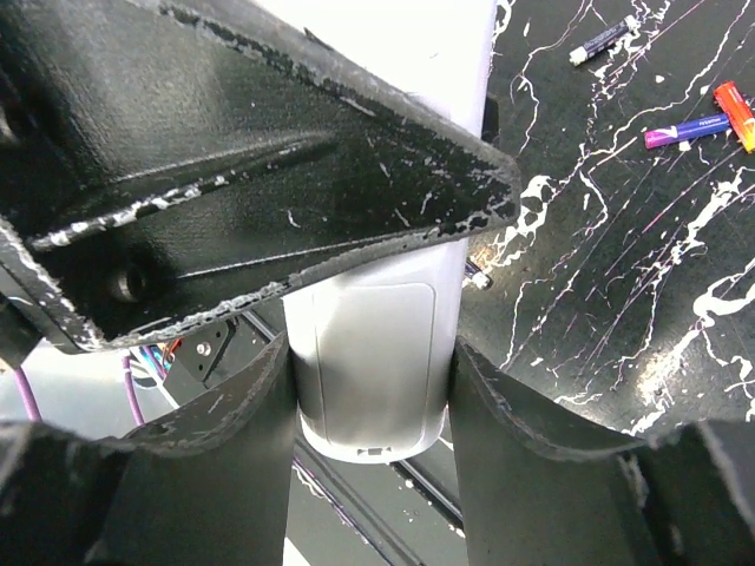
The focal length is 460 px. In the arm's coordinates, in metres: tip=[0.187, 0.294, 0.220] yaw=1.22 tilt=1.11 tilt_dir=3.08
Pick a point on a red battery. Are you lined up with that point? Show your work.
Red battery: at (733, 103)
Where the gripper would land if it went straight down: (376, 348)
Offset right in the picture ≈ 0.133 m
Offset up in the picture ≈ 0.145 m
Picture right, in the arm's axes = (cos(yaw), sin(yaw)) = (cos(1.22), sin(1.22)) = (0.344, 0.939)
Picture up, in the arm's axes = (-sin(yaw), cos(yaw)) = (-0.939, 0.344)
Move = offset right × picture right + offset up × picture up = 0.133 × (0.344, 0.939) + 0.145 × (-0.939, 0.344) = (-0.090, 0.175) m
Target = tip + move = (0.187, 0.294) + (-0.090, 0.175) = (0.097, 0.469) m
Distance to move = √((-0.090)² + 0.175²) = 0.197 m
Lined up (within 0.02 m)? 0.197 ≥ 0.02, so no
